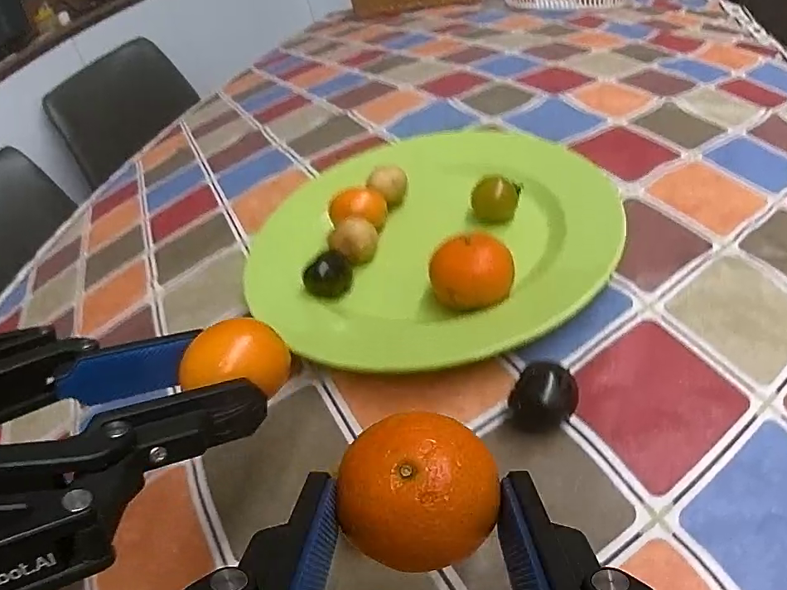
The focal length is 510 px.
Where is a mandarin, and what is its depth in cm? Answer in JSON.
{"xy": [419, 491], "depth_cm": 10.8}
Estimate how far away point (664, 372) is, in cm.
20.7
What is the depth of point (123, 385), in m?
0.15
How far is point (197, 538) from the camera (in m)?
0.20
